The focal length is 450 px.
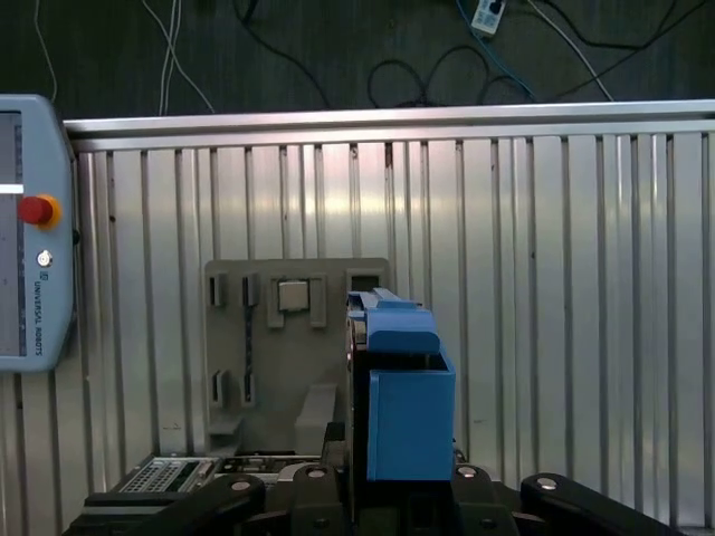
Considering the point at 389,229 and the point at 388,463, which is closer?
the point at 388,463

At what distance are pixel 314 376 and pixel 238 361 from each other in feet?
0.28

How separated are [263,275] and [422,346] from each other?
40.6 centimetres

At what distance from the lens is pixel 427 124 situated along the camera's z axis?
1.636 ft

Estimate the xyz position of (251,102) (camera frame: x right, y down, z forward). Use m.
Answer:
(-0.316, -0.525, 1.358)

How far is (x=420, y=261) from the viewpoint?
50.5 centimetres

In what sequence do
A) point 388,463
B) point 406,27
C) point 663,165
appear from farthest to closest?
point 406,27 → point 663,165 → point 388,463

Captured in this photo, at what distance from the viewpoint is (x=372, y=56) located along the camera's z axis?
1350 millimetres

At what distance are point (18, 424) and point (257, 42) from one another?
1.22 meters

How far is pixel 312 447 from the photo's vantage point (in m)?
0.36

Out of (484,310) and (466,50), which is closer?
(484,310)

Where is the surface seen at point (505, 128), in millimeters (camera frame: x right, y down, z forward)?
(170, -163, 499)

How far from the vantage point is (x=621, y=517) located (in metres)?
0.10

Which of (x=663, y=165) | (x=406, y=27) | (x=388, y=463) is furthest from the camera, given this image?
(x=406, y=27)

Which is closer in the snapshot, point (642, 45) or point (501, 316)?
point (501, 316)

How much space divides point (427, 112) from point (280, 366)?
0.33m

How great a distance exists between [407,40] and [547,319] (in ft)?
3.73

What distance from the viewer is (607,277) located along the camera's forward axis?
504 mm

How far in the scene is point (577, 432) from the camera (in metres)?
0.51

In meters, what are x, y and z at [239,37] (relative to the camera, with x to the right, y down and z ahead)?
(-0.354, -0.725, 1.353)

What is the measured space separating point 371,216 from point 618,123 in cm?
29.8

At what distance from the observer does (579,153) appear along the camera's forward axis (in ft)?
1.64

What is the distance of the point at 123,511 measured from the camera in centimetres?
36.6
